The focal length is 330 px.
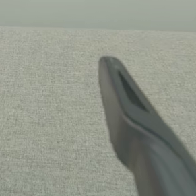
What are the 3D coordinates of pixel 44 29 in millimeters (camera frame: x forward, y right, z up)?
(457, -73, 96)

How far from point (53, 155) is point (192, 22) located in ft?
1.734

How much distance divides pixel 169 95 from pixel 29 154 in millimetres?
155

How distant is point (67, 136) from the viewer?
0.294m

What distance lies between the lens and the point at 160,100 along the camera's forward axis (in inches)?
13.56

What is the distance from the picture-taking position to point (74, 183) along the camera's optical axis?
0.261 meters

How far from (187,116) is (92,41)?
15.8 cm

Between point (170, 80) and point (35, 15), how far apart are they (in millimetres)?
400

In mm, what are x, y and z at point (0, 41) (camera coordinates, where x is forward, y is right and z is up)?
(408, -123, 72)

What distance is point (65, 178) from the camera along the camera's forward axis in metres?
0.263

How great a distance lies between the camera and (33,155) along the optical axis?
273mm

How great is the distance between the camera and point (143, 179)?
0.080 meters

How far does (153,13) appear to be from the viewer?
69.3 cm

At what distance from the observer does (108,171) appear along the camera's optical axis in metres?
0.273

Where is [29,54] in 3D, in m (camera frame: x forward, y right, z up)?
(0.384, -0.079, 0.051)

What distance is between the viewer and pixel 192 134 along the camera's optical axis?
315 millimetres
